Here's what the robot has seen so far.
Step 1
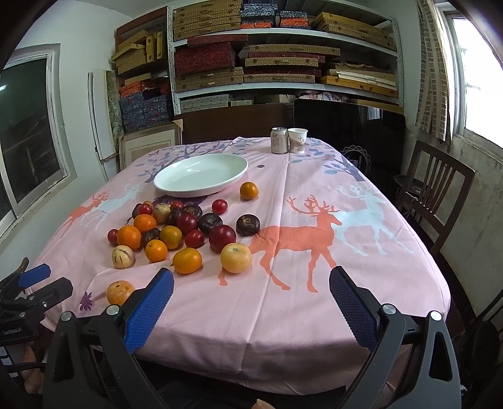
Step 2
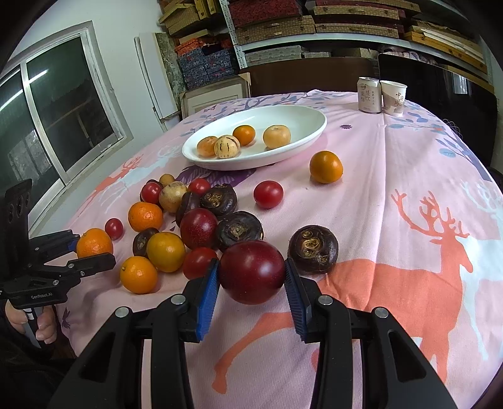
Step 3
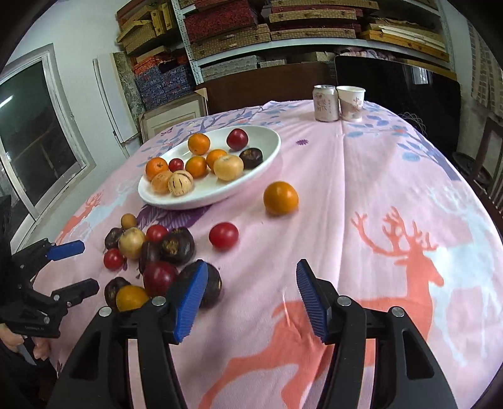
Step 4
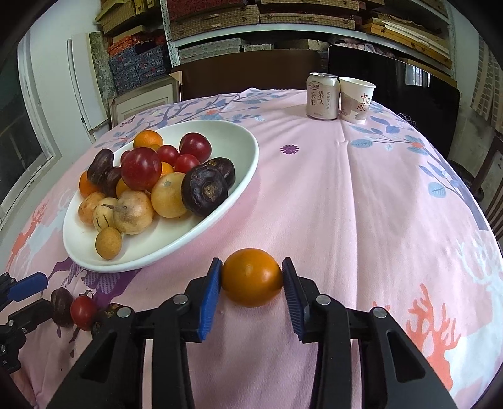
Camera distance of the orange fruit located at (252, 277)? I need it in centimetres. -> 10.3 centimeters
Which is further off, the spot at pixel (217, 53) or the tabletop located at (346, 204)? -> The spot at pixel (217, 53)
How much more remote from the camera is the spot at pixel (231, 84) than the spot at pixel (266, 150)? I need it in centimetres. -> 68.4 centimeters
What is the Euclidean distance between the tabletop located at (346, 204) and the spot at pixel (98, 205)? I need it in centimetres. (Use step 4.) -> 24.0 centimeters
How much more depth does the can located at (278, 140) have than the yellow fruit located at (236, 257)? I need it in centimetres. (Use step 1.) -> 40.6 centimeters
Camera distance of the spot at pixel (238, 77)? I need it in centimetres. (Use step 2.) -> 110.0 centimeters
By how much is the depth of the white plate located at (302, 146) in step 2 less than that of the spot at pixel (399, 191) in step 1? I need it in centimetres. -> 89.7 centimeters
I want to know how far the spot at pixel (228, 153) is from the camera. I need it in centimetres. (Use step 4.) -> 22.3 centimeters
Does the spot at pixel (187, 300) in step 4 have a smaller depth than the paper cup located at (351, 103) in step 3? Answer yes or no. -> Yes
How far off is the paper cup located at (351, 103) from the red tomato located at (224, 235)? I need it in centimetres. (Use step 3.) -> 41.4 centimeters
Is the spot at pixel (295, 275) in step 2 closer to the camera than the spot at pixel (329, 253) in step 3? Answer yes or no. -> Yes
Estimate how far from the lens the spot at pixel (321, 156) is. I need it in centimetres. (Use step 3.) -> 29.5 centimeters
